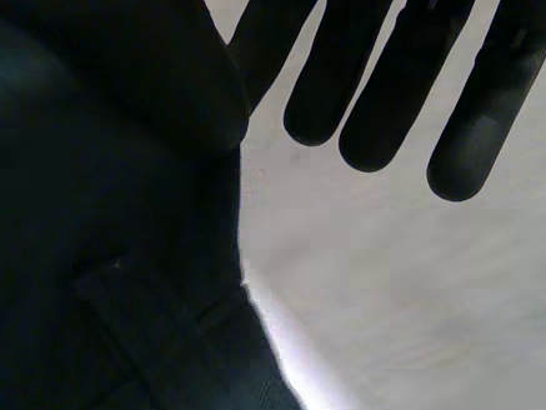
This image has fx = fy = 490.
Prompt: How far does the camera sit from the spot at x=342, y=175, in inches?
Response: 22.7 inches.

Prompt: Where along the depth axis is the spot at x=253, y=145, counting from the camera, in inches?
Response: 24.2 inches.

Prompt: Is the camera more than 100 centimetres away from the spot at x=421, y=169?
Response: No.

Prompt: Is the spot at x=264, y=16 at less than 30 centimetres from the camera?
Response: Yes.

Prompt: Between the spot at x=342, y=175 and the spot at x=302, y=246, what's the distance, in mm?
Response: 99 millimetres.

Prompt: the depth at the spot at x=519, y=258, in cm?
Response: 51.3 centimetres.

